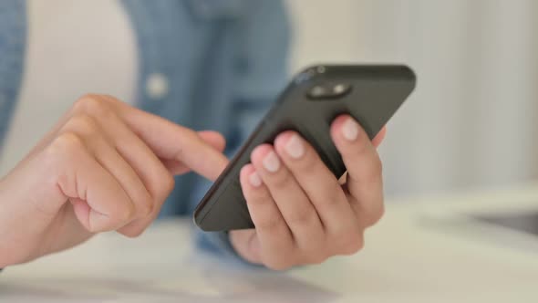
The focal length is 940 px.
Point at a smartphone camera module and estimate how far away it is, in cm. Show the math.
Location: (328, 91)
Edge pixels: (306, 94), (350, 88)
Size in the image = √((350 − 306)² + (94 − 88)²) = 44 px
Actual size ≈ 2.3 cm
Distance = focal length × actual size / size in the image = 940 × 2.3 / 44 = 49.1 cm
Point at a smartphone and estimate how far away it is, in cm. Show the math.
Location: (313, 125)
Edge pixels: (194, 214), (398, 65)
Size in the image = √((398 − 194)² + (214 − 65)²) = 253 px
Actual size ≈ 13.3 cm
Distance = focal length × actual size / size in the image = 940 × 13.3 / 253 = 49.4 cm
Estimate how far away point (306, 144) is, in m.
0.505
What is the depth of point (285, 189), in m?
0.519
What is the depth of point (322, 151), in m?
0.517
